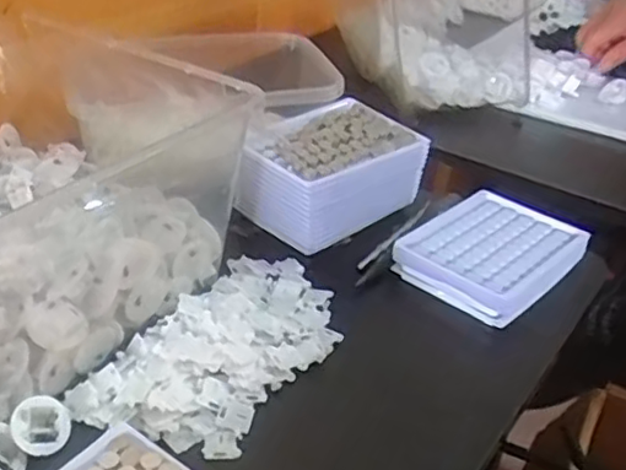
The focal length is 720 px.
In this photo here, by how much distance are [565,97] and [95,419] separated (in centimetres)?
65.2

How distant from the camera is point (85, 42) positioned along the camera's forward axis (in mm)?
537

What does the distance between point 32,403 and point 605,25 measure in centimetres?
94.1

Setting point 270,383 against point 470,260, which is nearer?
point 270,383

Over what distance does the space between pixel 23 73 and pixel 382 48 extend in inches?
14.52

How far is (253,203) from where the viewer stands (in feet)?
1.934

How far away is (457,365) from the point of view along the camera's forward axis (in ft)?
1.603

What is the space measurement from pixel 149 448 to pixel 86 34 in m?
0.312

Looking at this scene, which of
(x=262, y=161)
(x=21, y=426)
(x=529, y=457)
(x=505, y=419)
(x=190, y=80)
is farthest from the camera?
(x=529, y=457)

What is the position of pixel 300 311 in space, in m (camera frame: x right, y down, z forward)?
(-0.009, 0.054, 0.504)

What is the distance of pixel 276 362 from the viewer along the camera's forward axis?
1.497 feet

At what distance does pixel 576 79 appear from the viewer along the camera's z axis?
2.880 feet

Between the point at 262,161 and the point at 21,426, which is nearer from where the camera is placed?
the point at 21,426

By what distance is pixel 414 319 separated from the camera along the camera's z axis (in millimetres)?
526

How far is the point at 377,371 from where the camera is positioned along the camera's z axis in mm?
474

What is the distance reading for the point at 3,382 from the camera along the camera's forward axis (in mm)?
412

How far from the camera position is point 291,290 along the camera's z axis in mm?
529

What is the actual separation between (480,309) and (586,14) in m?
0.857

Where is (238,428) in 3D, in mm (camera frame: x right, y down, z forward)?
(-43, 113, 416)

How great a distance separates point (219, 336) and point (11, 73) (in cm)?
31.2

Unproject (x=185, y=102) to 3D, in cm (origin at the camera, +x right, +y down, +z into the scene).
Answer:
(-9.0, -9.4, 50.9)

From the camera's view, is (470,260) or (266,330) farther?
(470,260)

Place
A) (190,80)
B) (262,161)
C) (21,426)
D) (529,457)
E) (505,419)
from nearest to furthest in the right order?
(21,426) → (505,419) → (190,80) → (262,161) → (529,457)
